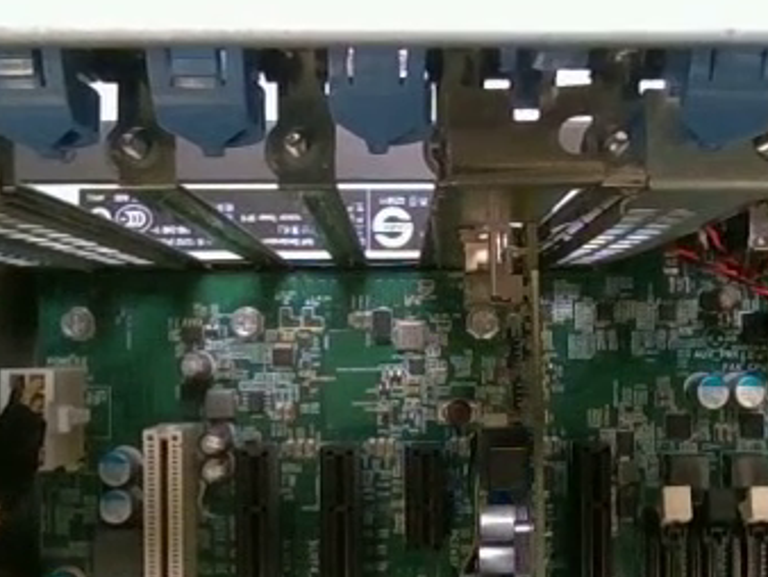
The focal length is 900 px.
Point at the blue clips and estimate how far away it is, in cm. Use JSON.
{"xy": [205, 94], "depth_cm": 10.0}
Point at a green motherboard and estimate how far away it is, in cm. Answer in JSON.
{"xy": [364, 357], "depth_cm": 22.4}
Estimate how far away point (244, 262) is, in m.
0.216
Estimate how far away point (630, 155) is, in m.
0.114
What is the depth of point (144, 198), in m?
0.124
